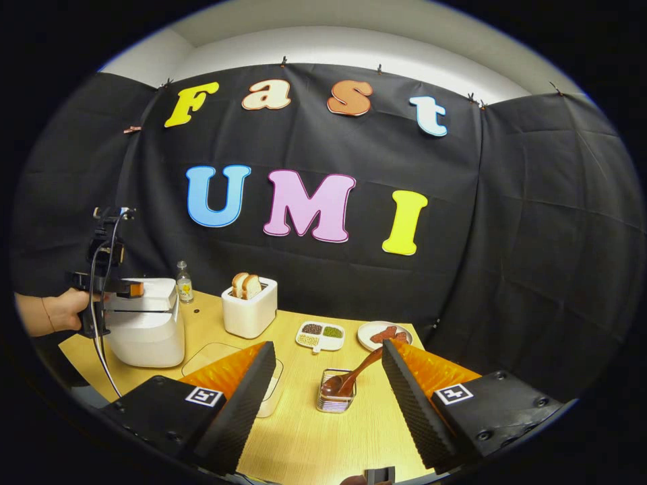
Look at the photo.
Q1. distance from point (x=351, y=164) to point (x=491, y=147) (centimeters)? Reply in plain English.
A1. The direct distance between point (x=351, y=164) and point (x=491, y=147) works out to 74.4 cm.

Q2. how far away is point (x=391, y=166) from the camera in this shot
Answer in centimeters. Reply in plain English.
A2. In this image, the depth of point (x=391, y=166) is roughly 82.2 cm.

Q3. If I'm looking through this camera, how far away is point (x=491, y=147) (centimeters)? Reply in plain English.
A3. The camera sees point (x=491, y=147) at a depth of 72.3 cm.

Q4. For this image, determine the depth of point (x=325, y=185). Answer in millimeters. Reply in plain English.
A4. The camera is separated from point (x=325, y=185) by 843 mm.

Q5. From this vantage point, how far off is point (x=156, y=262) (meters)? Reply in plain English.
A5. From where the picture was taken, point (x=156, y=262) is about 0.854 m away.

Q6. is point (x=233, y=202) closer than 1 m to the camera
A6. Yes

